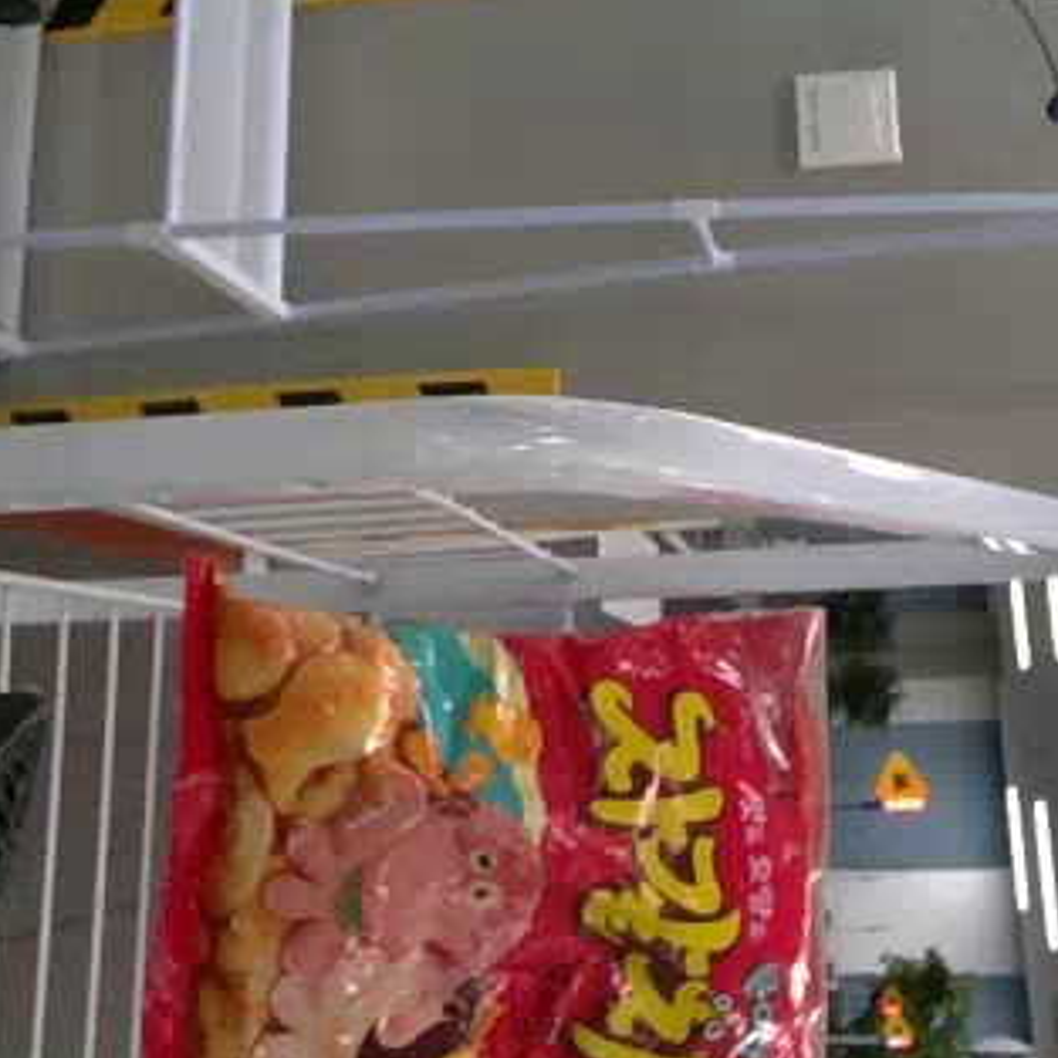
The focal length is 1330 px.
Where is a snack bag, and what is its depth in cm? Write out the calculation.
Pixel: (485, 867)
Edge pixels: (169, 872), (815, 884)
Size in pixels = √((815 - 169)² + (884 - 872)²) = 646 px
Physical size ≈ 20.3 cm
Distance = focal length · physical size / size in pixels = 1330 · 20.3 / 646 = 41.8 cm
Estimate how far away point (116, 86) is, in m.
1.838
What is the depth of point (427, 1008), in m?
0.381
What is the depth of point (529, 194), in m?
1.672
